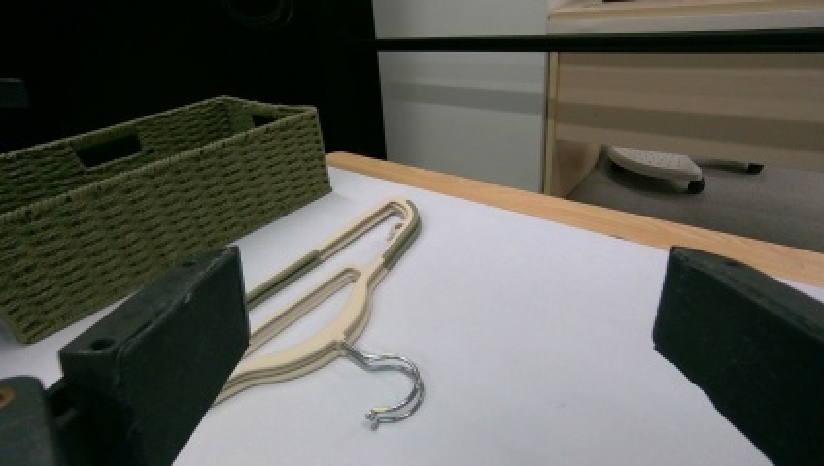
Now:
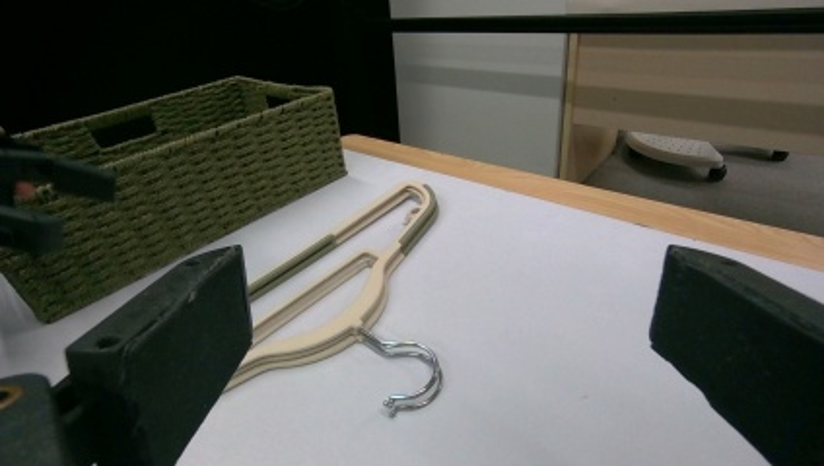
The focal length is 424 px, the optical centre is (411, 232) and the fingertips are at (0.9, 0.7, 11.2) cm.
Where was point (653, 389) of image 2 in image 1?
[632, 395]
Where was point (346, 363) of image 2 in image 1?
[329, 377]
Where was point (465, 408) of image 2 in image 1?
[447, 419]
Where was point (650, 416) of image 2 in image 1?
[628, 422]
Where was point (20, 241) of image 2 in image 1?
[1, 262]
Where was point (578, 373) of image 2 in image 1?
[557, 382]
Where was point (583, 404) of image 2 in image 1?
[563, 412]
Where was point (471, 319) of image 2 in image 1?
[452, 331]
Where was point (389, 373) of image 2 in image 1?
[372, 386]
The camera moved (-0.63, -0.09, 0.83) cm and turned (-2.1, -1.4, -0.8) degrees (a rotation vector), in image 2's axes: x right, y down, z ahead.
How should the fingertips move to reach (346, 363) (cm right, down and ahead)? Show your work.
In image 1: (329, 377)
Lens distortion: small
Corrected for the turn = (329, 377) rotated by (2.1, 1.4, 0.8) degrees = (339, 358)
Disparity in x = 339 − 346 = -7 px, too small to triangulate
Estimated depth ≈ 31.4 cm
Right of the camera = (x − centre x) × depth / focal length = (346 − 411) × 31.4 / 424 = -4.8 cm
Down from the camera = (y − centre y) × depth / focal length = (363 − 232) × 31.4 / 424 = 9.7 cm
From the fingertips = (right, down, depth) − fingertips = (-4.8, 9.7, 31.4) − (0.9, 0.7, 11.2) = (-5.7, 9.0, 20.2) cm
Would the fingertips close on that exact spot? no
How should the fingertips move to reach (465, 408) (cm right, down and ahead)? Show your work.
In image 1: (447, 419)
Lens distortion: small
Corrected for the turn = (447, 419) rotated by (2.1, 1.4, 0.8) degrees = (454, 402)
Disparity in x = 454 − 465 = -11 px
Pixels from centre = 454 − 411 = 43 px
Depth = (focal length × move right − pixels from centre × move ahead) / disparity = (424 × (-0.63) − 43 × 0.83) / (-11) = (-267.12 − 35.69) / (-11) = -302.81 / (-11) = 27.5 cm
Right of the camera = (x − centre x) × depth / focal length = (465 − 411) × 27.5 / 424 = 3.5 cm
Down from the camera = (y − centre y) × depth / focal length = (408 − 232) × 27.5 / 424 = 11.4 cm
From the fingertips = (right, down, depth) − fingertips = (3.5, 11.4, 27.5) − (0.9, 0.7, 11.2) = (2.6, 10.7, 16.3) cm
Would the fingertips close on that exact spot? no
